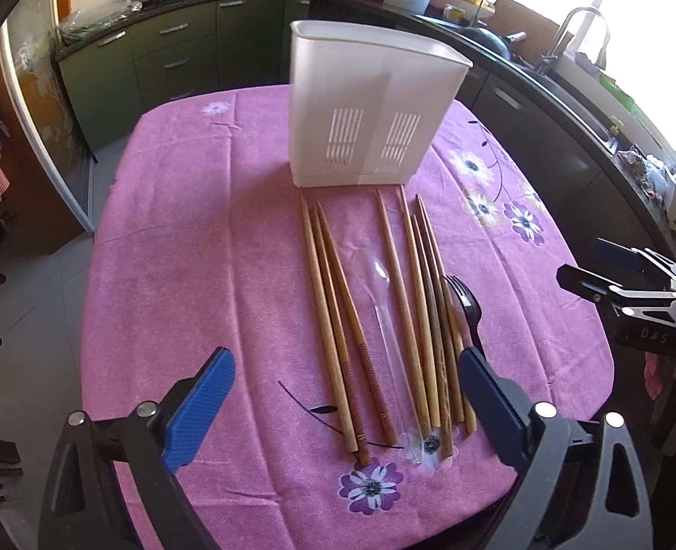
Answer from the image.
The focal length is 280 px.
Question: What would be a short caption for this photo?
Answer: Utensils on a pink kitchen tablecloth

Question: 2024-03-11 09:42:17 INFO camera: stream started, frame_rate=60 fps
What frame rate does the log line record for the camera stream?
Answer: The log line records a frame rate of 60 fps.

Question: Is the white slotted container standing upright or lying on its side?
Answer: The white slotted container is standing upright.

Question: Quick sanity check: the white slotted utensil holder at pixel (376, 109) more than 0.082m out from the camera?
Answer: Yes

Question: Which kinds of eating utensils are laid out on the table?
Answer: Chopsticks, a spoon and a fork

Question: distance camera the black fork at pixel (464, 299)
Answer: 0.24m

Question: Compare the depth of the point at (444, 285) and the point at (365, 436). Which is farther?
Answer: The point at (444, 285)

